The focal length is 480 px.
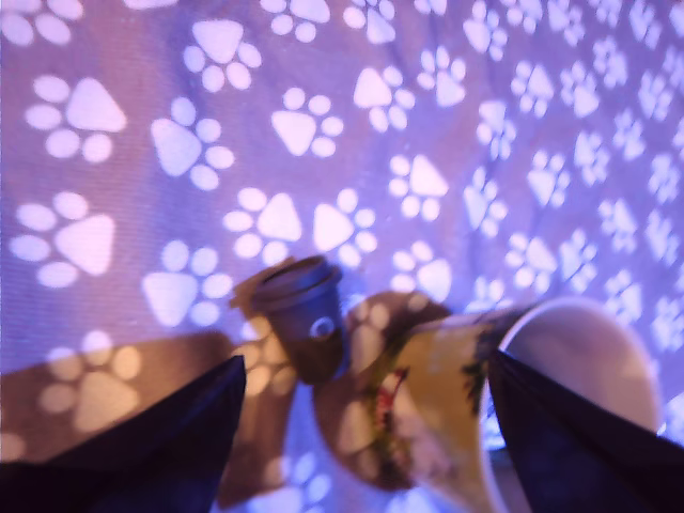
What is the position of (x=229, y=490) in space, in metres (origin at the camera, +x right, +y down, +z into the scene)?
(-0.042, 0.083, 0.175)

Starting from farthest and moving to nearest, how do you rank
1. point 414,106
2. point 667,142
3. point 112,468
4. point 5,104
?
point 667,142, point 414,106, point 5,104, point 112,468

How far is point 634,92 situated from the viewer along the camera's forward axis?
32.9 cm

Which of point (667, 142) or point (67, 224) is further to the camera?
point (667, 142)

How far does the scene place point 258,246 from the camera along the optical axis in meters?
0.194

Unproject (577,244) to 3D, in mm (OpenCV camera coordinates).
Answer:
(134, -10, 279)

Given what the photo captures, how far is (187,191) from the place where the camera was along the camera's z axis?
0.605 feet

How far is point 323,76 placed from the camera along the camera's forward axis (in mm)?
220

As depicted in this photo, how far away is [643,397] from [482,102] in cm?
16.4

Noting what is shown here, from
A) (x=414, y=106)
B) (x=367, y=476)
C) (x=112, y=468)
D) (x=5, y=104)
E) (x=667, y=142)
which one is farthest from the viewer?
(x=667, y=142)

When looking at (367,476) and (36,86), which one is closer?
(36,86)

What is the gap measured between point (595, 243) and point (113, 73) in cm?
26.4

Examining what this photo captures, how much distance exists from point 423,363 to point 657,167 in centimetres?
25.9

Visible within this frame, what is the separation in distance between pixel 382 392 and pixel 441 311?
5.3cm

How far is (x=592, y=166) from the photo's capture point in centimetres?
29.6

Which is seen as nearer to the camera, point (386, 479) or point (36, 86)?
point (36, 86)

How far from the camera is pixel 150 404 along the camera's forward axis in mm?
167

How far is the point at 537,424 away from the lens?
98mm

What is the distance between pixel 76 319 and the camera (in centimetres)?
16.2

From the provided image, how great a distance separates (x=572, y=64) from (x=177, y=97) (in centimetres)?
24.4

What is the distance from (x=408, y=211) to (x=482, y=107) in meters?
0.080

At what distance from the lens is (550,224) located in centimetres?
27.2

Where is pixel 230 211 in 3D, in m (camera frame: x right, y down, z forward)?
(-0.045, -0.020, 0.191)
